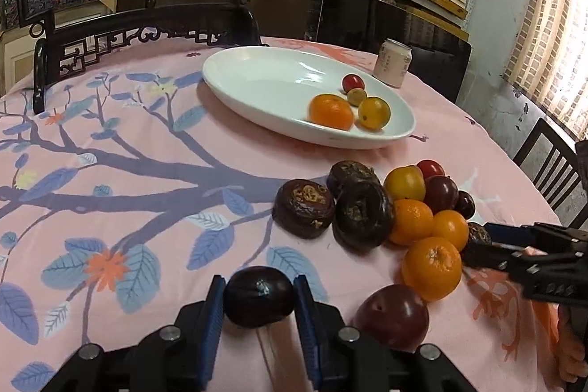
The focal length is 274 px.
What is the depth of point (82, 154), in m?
0.200
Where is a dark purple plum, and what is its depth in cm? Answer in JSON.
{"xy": [259, 303], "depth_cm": 10.7}
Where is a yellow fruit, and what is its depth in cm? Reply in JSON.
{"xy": [374, 113], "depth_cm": 26.5}
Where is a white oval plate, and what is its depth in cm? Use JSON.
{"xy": [258, 81], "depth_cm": 31.9}
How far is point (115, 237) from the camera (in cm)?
15.2
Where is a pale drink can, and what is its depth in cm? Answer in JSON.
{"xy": [392, 62], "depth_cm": 41.2}
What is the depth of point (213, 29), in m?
0.403
